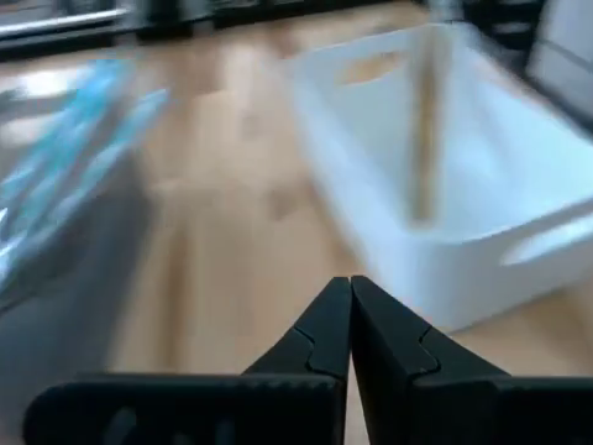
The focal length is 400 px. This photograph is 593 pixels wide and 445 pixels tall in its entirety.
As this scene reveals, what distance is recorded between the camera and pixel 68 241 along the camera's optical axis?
287mm

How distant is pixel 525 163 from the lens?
0.246m

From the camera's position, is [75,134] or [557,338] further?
[75,134]

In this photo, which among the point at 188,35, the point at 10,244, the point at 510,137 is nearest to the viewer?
the point at 10,244

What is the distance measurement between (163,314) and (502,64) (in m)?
0.400

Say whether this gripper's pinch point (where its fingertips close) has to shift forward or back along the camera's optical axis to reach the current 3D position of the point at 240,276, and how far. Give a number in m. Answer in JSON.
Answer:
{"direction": "forward", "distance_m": 0.138}

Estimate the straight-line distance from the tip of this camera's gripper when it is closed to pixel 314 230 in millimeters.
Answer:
159

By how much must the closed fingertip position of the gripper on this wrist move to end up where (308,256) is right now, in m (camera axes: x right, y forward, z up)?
(-0.008, 0.142, -0.001)

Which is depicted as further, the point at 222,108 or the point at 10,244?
the point at 222,108

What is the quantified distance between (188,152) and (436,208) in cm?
21.3

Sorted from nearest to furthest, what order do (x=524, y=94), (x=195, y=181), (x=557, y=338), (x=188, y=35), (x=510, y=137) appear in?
(x=557, y=338), (x=510, y=137), (x=195, y=181), (x=524, y=94), (x=188, y=35)

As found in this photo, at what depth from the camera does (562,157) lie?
0.221 metres

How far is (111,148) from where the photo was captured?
0.245 m

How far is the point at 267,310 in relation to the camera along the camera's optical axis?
0.742 feet

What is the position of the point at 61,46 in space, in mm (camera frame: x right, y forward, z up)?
(-325, 567, 243)

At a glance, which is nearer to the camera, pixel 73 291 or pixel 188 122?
pixel 73 291

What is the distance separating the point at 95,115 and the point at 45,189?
52mm

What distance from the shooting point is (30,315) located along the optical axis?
0.801 ft

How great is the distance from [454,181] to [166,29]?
18.30 inches

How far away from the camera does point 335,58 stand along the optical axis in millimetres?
288

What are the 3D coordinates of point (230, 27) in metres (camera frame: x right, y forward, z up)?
(-0.093, 0.569, 0.274)

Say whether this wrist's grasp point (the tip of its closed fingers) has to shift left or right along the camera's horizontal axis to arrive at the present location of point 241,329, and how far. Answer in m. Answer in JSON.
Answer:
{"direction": "left", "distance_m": 0.045}

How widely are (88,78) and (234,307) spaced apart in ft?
0.567

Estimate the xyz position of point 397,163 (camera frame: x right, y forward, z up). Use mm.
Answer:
(78, 307, 45)

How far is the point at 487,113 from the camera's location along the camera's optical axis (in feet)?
0.869

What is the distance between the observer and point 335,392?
35 mm

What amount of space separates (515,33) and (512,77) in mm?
318
